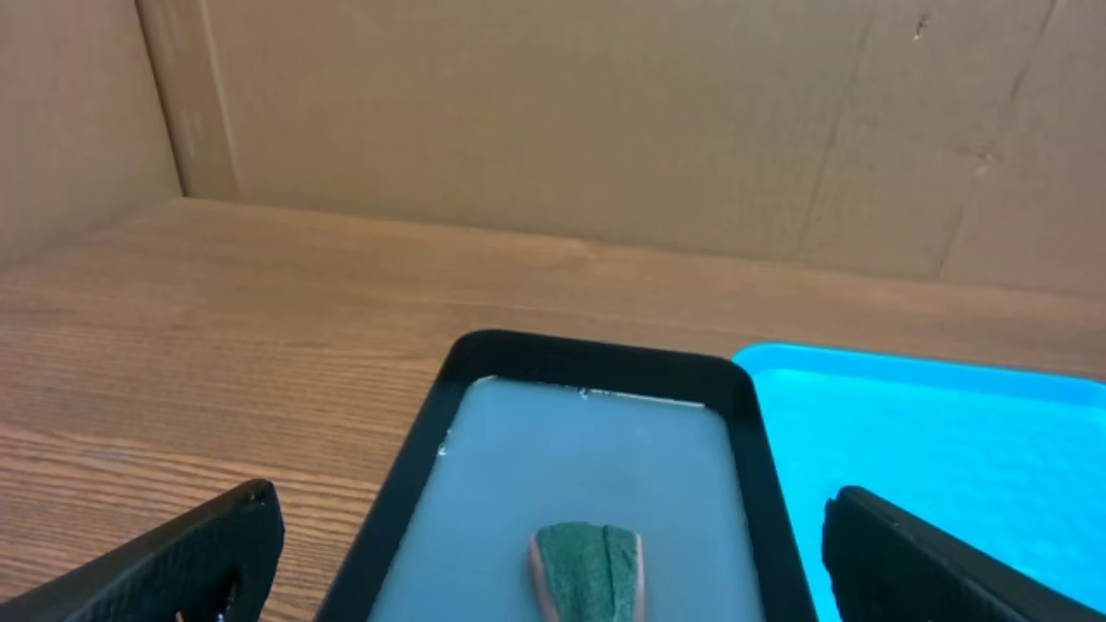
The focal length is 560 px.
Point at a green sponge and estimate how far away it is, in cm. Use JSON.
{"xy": [584, 555], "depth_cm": 24.5}
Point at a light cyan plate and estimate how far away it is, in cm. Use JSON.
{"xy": [970, 441], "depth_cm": 36.3}
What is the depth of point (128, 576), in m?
0.06
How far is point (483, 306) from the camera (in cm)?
48.4
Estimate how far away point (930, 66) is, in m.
0.50
